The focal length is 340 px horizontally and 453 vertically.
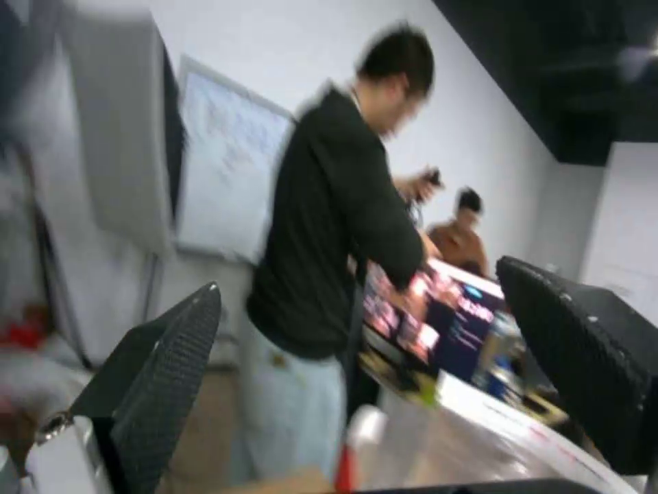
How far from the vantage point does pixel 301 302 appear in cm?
79.5

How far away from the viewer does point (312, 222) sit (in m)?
0.778

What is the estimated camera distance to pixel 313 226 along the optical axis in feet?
2.555

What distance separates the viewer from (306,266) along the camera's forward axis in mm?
791

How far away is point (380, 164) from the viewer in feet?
2.489

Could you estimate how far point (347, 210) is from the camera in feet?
2.518

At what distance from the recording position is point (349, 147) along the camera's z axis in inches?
29.69

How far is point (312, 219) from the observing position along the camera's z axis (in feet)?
2.551

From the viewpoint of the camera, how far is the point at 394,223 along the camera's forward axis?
766 millimetres
